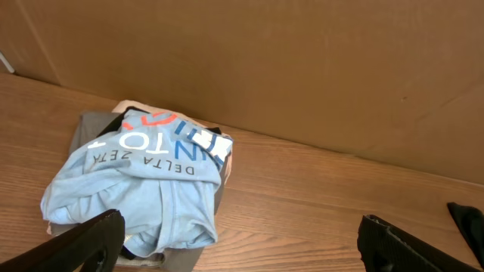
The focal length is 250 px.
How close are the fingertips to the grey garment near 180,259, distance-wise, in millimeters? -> Estimated at 378mm.
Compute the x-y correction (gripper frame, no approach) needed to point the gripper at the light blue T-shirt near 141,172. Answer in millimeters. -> The gripper should go 134mm left and 114mm down.
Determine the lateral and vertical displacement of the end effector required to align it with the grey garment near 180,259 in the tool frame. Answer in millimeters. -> Move 106mm left and 297mm down.
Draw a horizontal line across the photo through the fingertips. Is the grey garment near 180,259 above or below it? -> The grey garment near 180,259 appears below the fingertips in the photo.
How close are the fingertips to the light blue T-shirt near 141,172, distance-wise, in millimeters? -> Estimated at 267mm.
